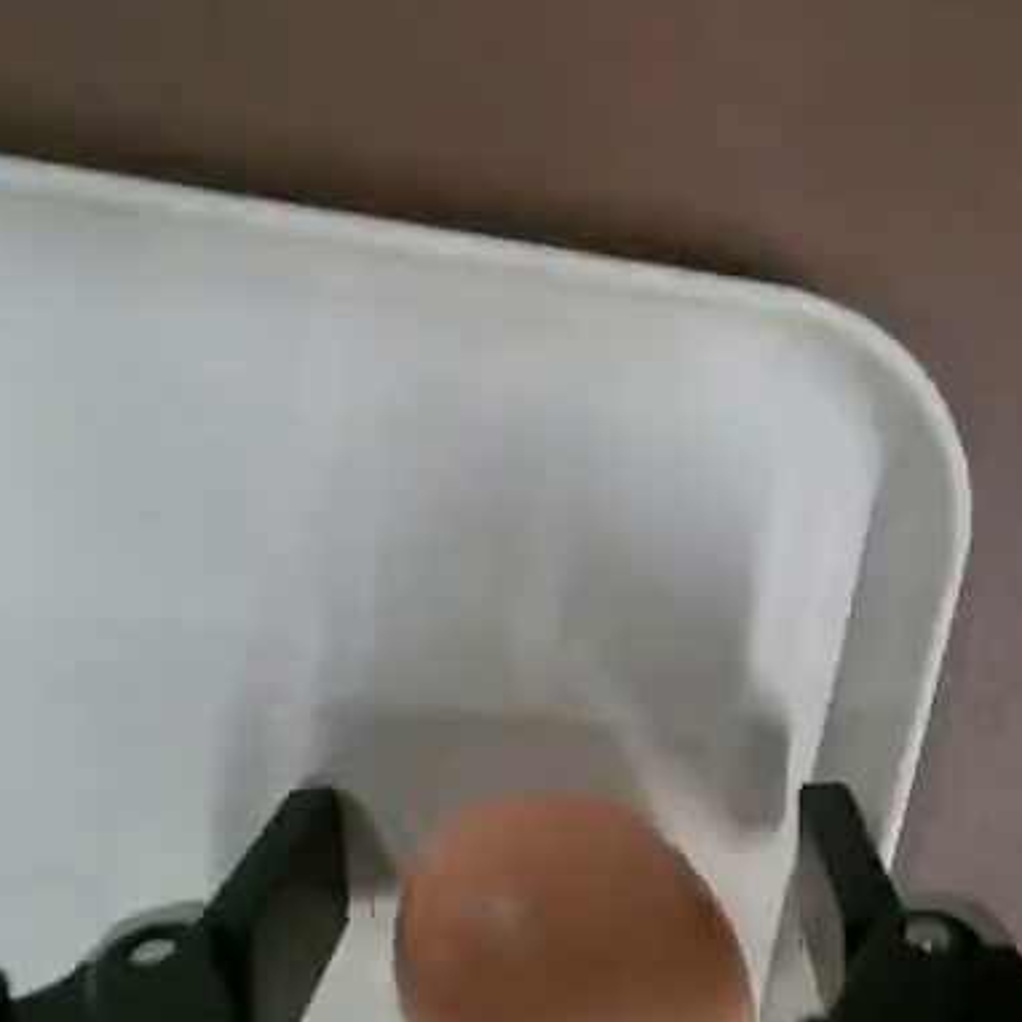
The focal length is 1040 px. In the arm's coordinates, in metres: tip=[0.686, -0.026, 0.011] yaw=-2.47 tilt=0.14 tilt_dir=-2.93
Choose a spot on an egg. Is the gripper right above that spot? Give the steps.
Egg: at (568, 956)
Going straight down, the gripper lands at: (578, 814)
Gap right in the picture ≈ -0.003 m
Gap up in the picture ≈ -0.003 m
Picture right, in the arm's axes = (cos(yaw), sin(yaw)) = (cos(-2.47), sin(-2.47)) = (-0.783, -0.622)
Picture up, in the arm's axes = (-sin(yaw), cos(yaw)) = (0.622, -0.783)
Move = gap right × picture right + gap up × picture up = -0.003 × (-0.783, -0.622) + (-0.003) × (0.622, -0.783) = (0.000, 0.004) m
New position = tip + move = (0.686, -0.026) + (0.000, 0.004) = (0.686, -0.022) m
Length of the move = √(0.000² + 0.004²) = 0.004 m
Lined up (within 0.02 m)? 0.004 < 0.02, so yes
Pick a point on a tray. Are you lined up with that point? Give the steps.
Tray: at (188, 501)
Going straight down, the gripper lands at: (578, 814)
Gap right in the picture ≈ -0.053 m
Gap up in the picture ≈ 0.050 m
Picture right, in the arm's axes = (cos(yaw), sin(yaw)) = (cos(-2.47), sin(-2.47)) = (-0.783, -0.622)
Picture up, in the arm's axes = (-sin(yaw), cos(yaw)) = (0.622, -0.783)
Move = gap right × picture right + gap up × picture up = -0.053 × (-0.783, -0.622) + 0.050 × (0.622, -0.783) = (0.073, -0.006) m
New position = tip + move = (0.686, -0.026) + (0.073, -0.006) = (0.759, -0.032) m
Length of the move = √(0.073² + (-0.006)²) = 0.073 m
Lined up (within 0.02 m)? 0.073 ≥ 0.02, so no
